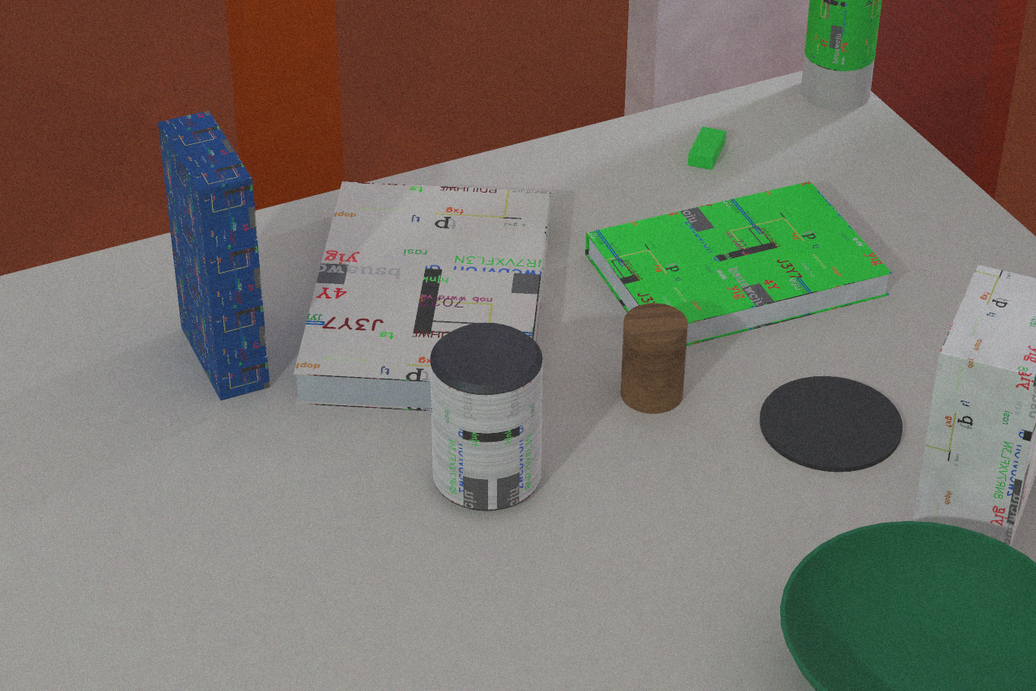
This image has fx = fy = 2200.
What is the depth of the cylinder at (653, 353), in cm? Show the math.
True size ≈ 7.8 cm
Edges: (651, 413), (656, 304)
Size in the image = sqrt((656 - 651)^2 + (413 - 304)^2) = 109 px
Distance = focal length * true size / size in the image = 2200 * 7.8 / 109 = 157.4 cm
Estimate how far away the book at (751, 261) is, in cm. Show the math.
True size ≈ 19.9 cm
Edges: (613, 294), (859, 237)
Size in the image = sqrt((859 - 613)^2 + (294 - 237)^2) = 253 px
Distance = focal length * true size / size in the image = 2200 * 19.9 / 253 = 173.0 cm
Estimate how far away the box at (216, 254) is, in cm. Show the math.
True size ≈ 20.5 cm
Edges: (200, 112), (233, 397)
Size in the image = sqrt((233 - 200)^2 + (397 - 112)^2) = 287 px
Distance = focal length * true size / size in the image = 2200 * 20.5 / 287 = 157.1 cm
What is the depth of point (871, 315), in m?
1.658
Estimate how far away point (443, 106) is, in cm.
341.1
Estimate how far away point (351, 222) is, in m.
1.701
